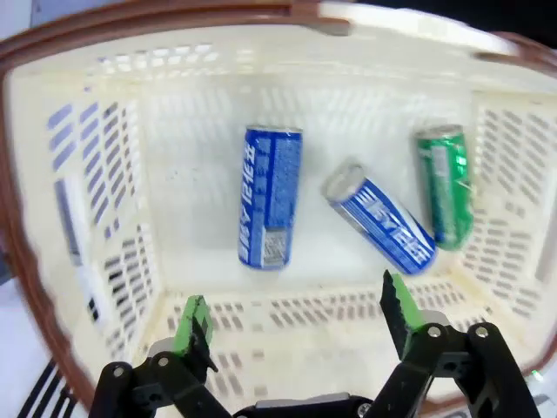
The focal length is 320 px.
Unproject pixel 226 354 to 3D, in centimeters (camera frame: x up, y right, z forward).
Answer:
(-12.6, -4.8, 26.3)

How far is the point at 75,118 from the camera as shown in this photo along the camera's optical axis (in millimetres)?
163

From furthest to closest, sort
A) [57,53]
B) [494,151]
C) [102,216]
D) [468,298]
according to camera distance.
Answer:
[468,298] > [494,151] > [102,216] > [57,53]

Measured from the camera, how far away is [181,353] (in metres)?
0.10

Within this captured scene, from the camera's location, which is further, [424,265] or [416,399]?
[424,265]

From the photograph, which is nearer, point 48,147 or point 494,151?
point 48,147

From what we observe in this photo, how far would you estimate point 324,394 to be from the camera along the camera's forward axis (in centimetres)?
22.0

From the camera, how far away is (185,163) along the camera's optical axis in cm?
30.3

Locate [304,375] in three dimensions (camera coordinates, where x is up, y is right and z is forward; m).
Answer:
(-0.134, 0.020, 0.239)

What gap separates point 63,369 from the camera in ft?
0.45

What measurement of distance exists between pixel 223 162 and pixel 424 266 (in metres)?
0.23

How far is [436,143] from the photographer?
27.5 centimetres

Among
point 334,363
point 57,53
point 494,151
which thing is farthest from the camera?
point 494,151

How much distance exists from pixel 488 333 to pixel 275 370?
19.7cm

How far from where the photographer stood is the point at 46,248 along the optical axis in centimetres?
13.2

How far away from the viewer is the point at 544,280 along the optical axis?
212mm

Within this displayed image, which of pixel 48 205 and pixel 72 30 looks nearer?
pixel 72 30

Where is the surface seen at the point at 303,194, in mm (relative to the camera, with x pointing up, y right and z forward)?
(20, 24, 324)

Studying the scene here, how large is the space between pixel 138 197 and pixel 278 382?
0.21 metres

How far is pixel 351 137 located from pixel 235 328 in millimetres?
224

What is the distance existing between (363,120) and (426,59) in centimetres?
14.9

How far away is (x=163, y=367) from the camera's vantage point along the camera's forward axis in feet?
0.30

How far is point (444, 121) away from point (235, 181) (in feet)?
0.78
